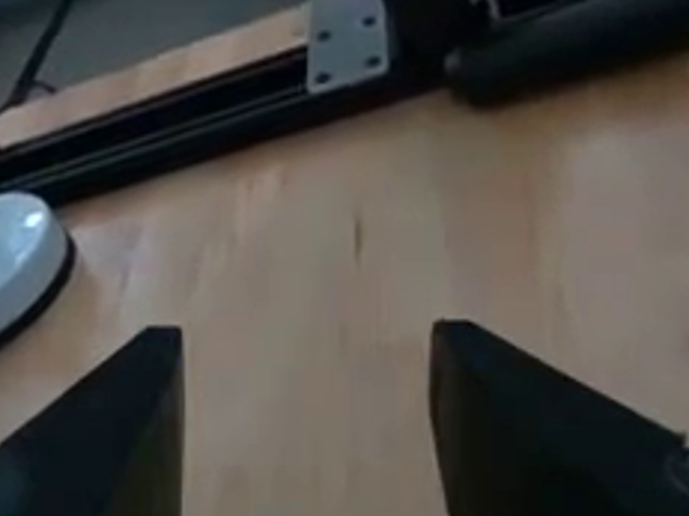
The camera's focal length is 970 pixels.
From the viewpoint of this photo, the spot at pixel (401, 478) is 0.367m away.
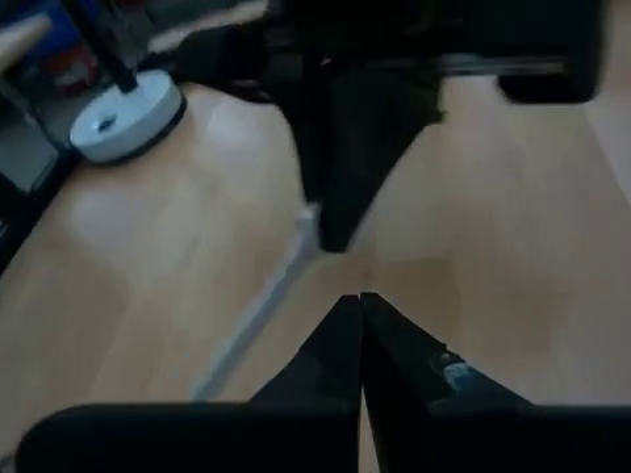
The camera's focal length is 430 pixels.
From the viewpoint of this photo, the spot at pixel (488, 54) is 0.138m away.
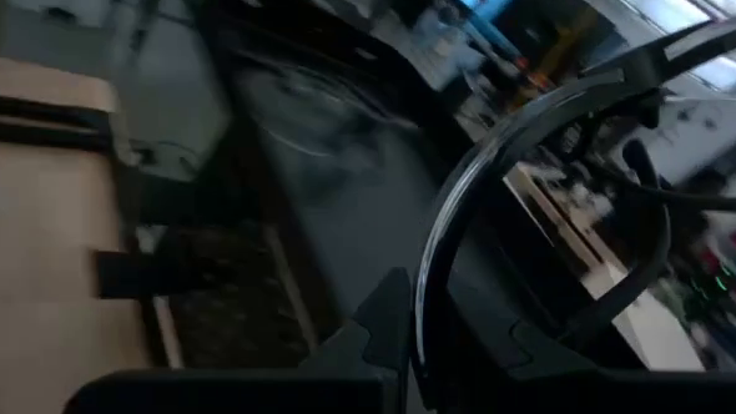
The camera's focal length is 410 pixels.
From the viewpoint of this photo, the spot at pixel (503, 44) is 2.480m away.
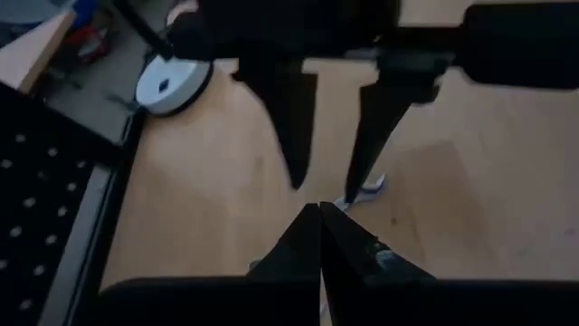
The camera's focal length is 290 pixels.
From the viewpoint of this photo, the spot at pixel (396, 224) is 0.225m away.
